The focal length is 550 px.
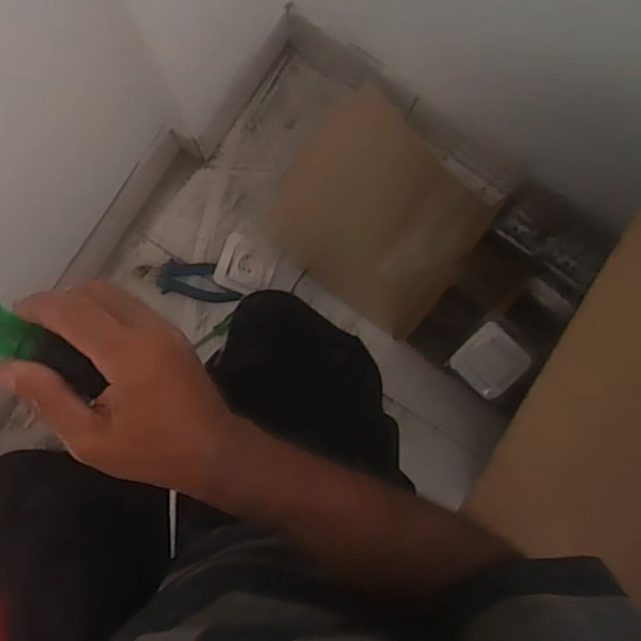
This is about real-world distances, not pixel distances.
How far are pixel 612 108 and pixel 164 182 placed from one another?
23.94 inches

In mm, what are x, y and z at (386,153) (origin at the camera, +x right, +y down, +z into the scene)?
(98, -249, 824)

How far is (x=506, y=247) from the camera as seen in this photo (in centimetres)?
75.4

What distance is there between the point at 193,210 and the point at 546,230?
0.506m

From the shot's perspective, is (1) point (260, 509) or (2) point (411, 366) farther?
(2) point (411, 366)

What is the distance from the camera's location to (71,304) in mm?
289

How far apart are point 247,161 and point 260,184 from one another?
4.1 centimetres

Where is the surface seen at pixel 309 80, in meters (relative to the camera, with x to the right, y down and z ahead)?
(-0.017, -0.363, 0.838)

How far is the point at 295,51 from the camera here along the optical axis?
0.826 m

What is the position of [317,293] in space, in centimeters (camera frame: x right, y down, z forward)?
(-0.4, -4.1, 83.7)

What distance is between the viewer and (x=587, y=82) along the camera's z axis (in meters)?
0.738

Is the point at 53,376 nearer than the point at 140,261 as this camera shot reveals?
Yes

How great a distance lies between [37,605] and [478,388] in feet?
1.851

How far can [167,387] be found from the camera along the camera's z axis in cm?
29.5

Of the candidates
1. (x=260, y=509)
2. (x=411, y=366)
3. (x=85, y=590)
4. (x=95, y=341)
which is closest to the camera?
(x=95, y=341)

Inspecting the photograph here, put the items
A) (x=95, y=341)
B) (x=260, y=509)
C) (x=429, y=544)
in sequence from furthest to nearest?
(x=429, y=544), (x=260, y=509), (x=95, y=341)

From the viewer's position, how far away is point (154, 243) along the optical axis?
2.690ft

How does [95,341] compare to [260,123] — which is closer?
[95,341]

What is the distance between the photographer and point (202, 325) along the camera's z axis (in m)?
0.820

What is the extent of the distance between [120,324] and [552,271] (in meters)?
0.657

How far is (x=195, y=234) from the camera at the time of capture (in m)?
0.824

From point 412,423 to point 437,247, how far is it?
26.3 centimetres

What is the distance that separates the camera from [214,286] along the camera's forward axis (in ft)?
2.733
